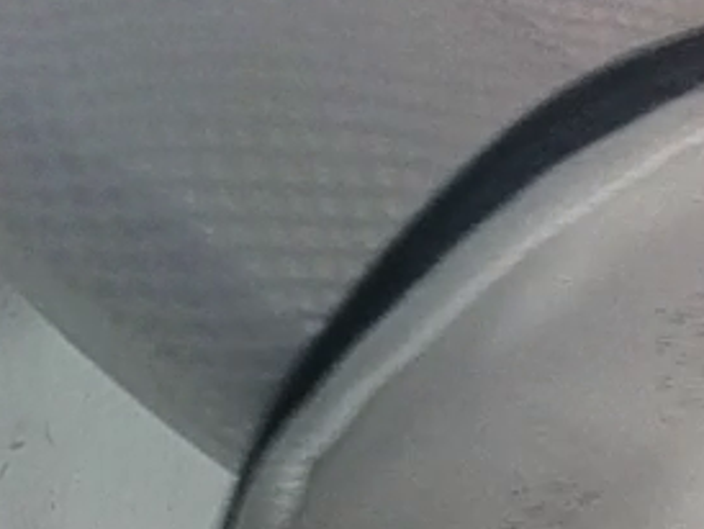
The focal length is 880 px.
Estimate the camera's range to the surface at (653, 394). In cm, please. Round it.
10 centimeters.
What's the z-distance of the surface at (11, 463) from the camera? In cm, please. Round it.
That's 23 centimeters.
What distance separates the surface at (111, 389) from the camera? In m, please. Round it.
Roughly 0.28 meters from the viewpoint.
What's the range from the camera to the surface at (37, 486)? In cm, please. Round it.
Close to 24 centimeters.
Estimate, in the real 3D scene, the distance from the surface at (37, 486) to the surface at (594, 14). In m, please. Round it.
Looks like 0.21 meters.
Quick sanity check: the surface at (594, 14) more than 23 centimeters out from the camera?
No
